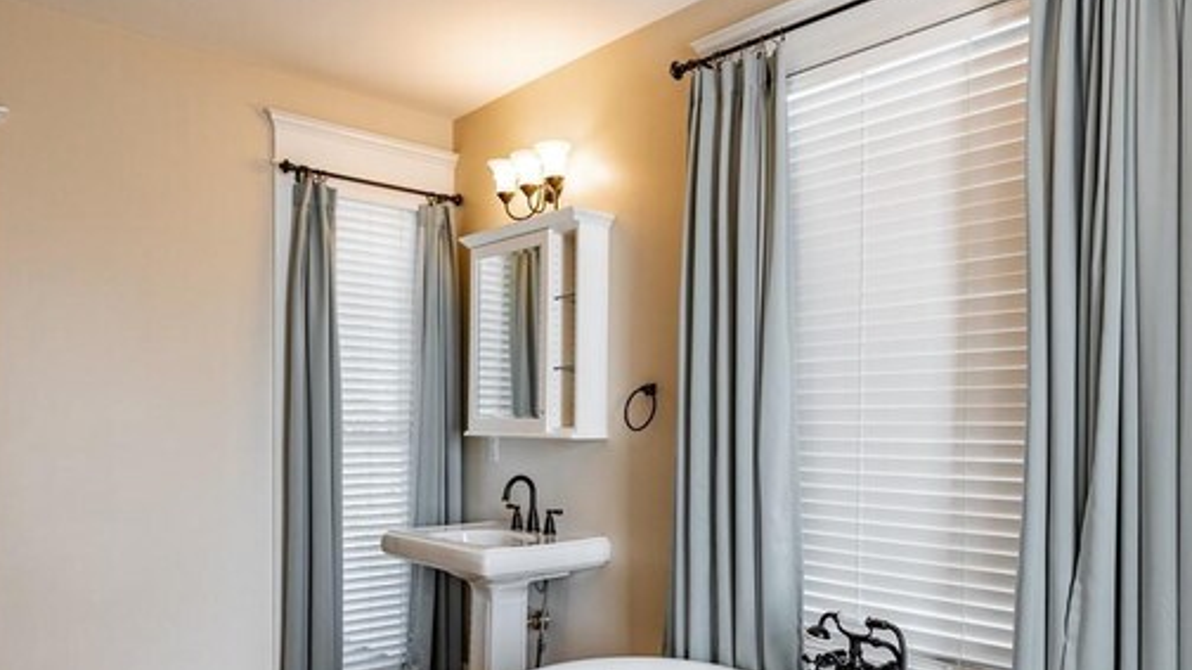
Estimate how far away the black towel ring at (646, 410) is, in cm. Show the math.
Opposite edges: (640, 384), (640, 432)
Physical size ~ 17.9 cm
Size in pixels = 432 - 384 = 48 px
Focal length ~ 910 px
Depth = focal length * physical size / size in pixels = 910 * 17.9 / 48 = 339.4 cm
